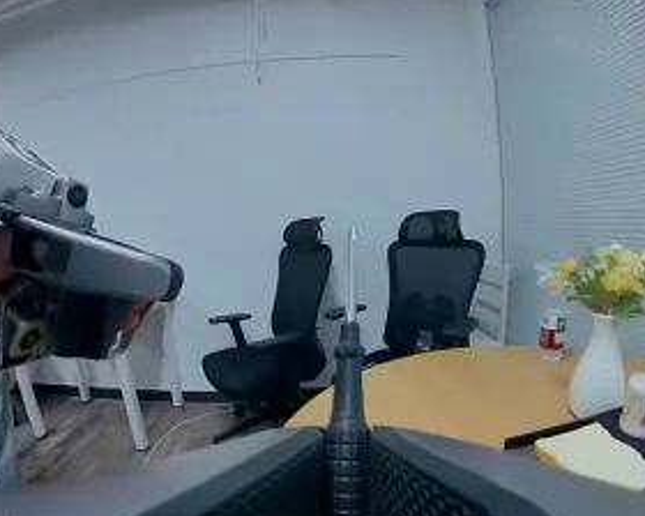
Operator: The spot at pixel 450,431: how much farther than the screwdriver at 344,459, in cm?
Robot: 44.4
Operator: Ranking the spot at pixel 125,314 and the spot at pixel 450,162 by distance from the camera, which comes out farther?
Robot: spot at pixel 450,162
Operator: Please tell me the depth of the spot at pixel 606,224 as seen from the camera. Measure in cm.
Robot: 98.4
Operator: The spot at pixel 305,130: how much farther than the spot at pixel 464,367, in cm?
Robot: 118.9
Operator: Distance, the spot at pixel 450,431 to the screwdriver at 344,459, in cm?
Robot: 55.0
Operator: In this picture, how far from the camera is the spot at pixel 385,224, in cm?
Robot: 199.7
